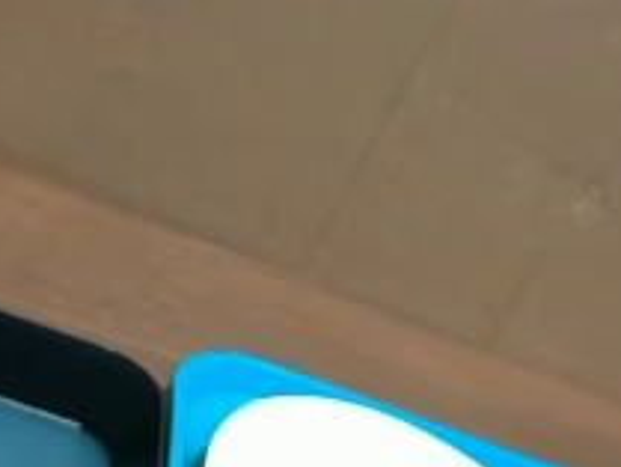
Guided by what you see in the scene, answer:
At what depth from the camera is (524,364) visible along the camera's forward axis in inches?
27.36

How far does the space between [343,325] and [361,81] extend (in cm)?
14.9

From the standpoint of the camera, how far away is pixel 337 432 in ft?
1.520

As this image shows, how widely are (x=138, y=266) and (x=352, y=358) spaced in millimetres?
137

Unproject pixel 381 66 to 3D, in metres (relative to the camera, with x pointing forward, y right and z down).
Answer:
(0.601, 0.040, -0.098)

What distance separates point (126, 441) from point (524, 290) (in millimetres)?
374

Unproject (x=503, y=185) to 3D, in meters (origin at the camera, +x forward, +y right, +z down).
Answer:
(0.644, 0.121, -0.029)

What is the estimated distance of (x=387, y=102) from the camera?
0.611 m

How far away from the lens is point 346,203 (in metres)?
0.634

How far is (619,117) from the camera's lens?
63.5 centimetres

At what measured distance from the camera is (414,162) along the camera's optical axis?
629 mm

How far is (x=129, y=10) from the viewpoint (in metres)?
0.567

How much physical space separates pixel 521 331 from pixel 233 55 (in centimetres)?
28.0

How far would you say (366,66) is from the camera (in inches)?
23.61

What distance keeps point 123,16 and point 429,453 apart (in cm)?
30.2

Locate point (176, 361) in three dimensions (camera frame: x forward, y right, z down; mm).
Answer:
(477, -68, 64)

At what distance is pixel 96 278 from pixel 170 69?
14.3cm

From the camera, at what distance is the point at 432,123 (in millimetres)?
620
